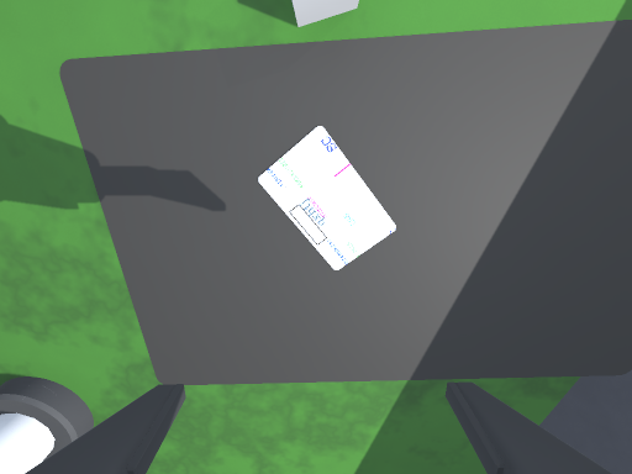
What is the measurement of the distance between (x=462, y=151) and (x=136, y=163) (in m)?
0.21

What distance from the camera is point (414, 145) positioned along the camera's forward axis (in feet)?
0.57

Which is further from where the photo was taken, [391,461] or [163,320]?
[391,461]

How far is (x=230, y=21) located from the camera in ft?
0.51

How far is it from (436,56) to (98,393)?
0.37 metres

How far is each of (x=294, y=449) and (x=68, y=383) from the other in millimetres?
217

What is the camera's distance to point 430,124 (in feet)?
0.56

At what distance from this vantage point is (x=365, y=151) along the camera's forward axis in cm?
17.5

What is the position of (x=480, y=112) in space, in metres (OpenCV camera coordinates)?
(0.099, -0.075, 0.167)

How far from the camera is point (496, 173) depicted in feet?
0.58

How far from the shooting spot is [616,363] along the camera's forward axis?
227mm

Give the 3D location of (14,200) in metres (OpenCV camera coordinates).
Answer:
(-0.209, -0.025, 0.192)

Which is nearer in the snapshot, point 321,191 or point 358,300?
point 321,191

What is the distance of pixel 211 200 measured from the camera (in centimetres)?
18.8

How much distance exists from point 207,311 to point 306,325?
0.08 meters

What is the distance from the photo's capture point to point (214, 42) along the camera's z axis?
0.16 metres
